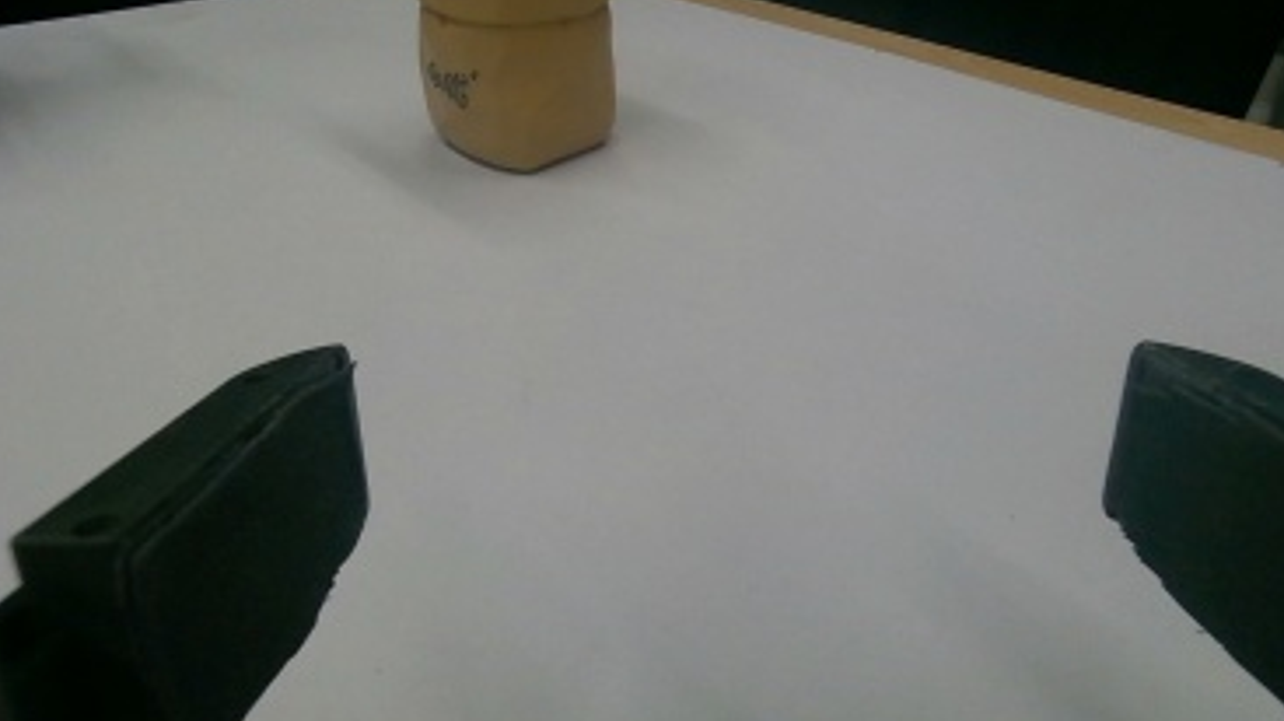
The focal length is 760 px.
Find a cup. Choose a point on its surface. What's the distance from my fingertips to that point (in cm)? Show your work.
Where the fingertips would meet: at (723, 362), depth ≈ 11.2 cm
Cup: at (519, 19), depth ≈ 27.2 cm
Ahead = object depth - fingertip depth = 27.2 - 11.2 = 16.0 cm
Right of the fingertips ≈ -6.0 cm
Down from the fingertips ≈ -11.4 cm
Total distance = sqrt(ahead^2 + right^2 + down^2) = sqrt(16.0^2 + (-6.0)^2 + (-11.4)^2) = 20.5 cm
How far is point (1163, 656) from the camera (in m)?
0.142
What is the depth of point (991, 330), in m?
0.226
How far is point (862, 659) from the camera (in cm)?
14.2
